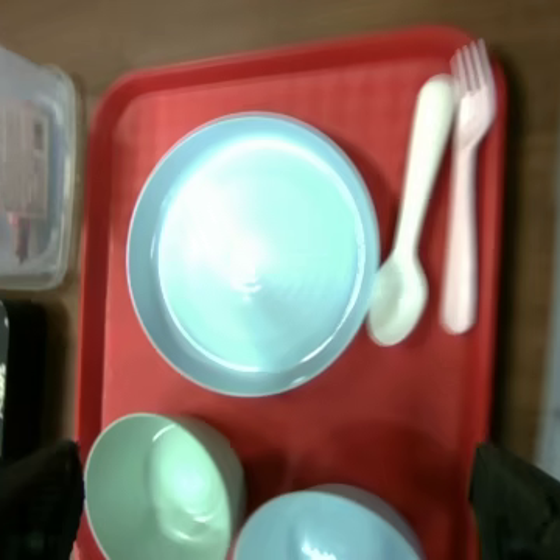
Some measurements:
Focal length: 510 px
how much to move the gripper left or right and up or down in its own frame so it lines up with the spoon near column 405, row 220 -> right by 7.5 cm / down by 2.0 cm
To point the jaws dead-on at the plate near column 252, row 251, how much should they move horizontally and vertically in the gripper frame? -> left by 1.7 cm / down by 5.6 cm
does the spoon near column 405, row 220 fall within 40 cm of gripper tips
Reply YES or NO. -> YES
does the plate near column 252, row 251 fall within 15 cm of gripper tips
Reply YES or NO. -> NO
